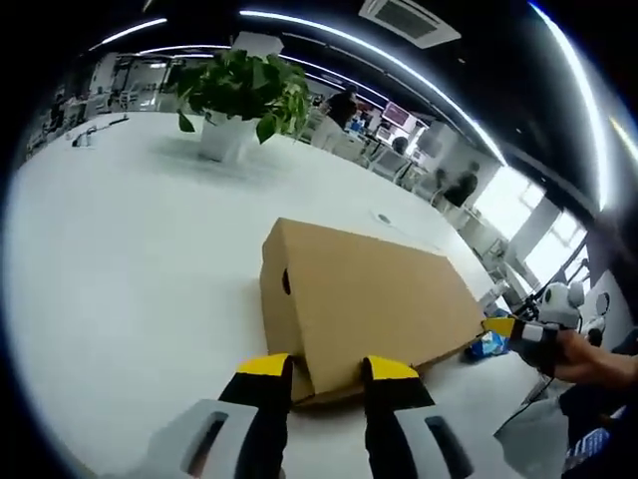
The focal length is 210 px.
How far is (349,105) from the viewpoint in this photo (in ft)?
6.930

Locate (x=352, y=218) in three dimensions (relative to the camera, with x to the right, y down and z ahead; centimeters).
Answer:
(5.6, -10.0, 49.6)

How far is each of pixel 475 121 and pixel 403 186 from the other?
2.482m

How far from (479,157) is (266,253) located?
20.127ft

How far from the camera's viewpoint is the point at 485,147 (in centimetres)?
359.9

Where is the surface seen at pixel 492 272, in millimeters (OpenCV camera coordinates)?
(2093, 166, 2078)

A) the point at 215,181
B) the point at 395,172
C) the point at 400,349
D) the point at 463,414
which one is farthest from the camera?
the point at 395,172

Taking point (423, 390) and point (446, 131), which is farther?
point (446, 131)

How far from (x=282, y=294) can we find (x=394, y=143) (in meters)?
2.794

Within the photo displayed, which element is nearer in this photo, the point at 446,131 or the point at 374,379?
the point at 374,379

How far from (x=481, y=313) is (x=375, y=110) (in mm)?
6680

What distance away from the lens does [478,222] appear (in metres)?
3.769

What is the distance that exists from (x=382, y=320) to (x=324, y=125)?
9.152 feet

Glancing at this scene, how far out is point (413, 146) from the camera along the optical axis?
119.31 inches

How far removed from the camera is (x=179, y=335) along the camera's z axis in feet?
0.504

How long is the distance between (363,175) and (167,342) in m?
0.945

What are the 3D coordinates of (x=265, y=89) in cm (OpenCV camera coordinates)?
(-13.2, -35.6, 31.6)

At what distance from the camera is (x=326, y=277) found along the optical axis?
152 mm

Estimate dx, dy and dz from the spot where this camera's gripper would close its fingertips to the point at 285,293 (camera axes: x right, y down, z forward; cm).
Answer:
(-2.8, -2.7, 1.9)

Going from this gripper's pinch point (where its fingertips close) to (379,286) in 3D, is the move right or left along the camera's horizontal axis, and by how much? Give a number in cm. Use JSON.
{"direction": "right", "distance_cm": 4.4}

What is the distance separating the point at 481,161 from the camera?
12.874 ft

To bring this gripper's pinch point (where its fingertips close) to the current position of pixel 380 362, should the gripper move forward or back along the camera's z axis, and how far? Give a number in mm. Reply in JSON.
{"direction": "back", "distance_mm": 24}

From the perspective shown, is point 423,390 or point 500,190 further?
point 500,190

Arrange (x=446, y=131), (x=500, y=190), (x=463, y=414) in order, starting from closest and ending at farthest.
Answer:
1. (x=463, y=414)
2. (x=500, y=190)
3. (x=446, y=131)

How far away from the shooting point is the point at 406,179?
3.251 m

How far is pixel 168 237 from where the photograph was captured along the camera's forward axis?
0.729ft

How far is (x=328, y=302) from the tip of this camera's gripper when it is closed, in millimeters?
26
